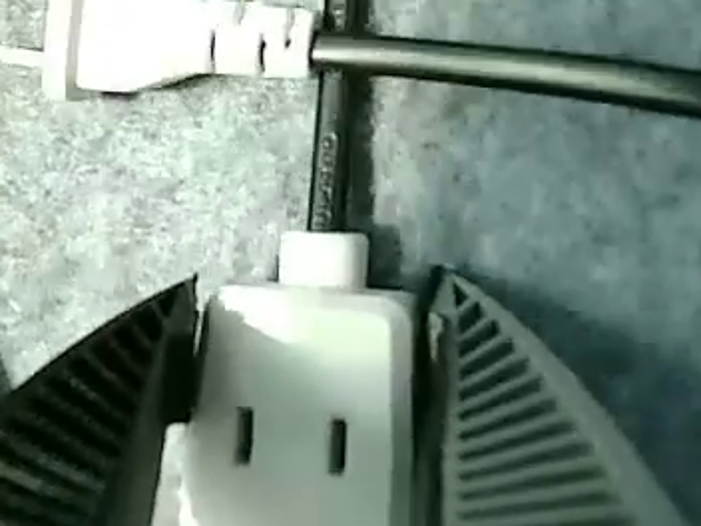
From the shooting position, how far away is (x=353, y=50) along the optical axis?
134 millimetres

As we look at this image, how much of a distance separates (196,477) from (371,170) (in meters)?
0.054

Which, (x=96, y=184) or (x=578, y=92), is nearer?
(x=578, y=92)

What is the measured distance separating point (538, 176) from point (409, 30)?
30 millimetres

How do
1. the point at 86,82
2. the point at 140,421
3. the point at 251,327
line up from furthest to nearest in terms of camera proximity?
the point at 86,82, the point at 251,327, the point at 140,421

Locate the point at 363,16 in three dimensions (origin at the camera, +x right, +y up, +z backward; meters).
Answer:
(0.002, 0.039, -0.140)

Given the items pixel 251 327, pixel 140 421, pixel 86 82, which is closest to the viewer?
pixel 140 421

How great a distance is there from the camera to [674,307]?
13.8 centimetres

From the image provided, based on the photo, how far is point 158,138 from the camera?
6.12 inches

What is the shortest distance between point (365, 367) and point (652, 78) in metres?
0.055

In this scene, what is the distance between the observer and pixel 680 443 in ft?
0.466

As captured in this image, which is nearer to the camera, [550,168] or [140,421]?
[140,421]

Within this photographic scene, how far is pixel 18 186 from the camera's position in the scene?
16.3cm

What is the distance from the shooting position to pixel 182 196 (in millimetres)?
156

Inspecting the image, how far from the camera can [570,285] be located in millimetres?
140

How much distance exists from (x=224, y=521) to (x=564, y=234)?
65mm

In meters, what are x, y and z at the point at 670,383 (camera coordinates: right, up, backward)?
(0.047, -0.017, -0.140)

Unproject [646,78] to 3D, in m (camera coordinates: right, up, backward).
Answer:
(0.040, 0.025, -0.126)

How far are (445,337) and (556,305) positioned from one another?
2.9 centimetres

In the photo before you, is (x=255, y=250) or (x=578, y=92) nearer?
(x=578, y=92)

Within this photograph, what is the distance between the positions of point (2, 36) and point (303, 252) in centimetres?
7.3

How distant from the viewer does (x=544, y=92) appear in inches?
5.12

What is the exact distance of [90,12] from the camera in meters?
0.144
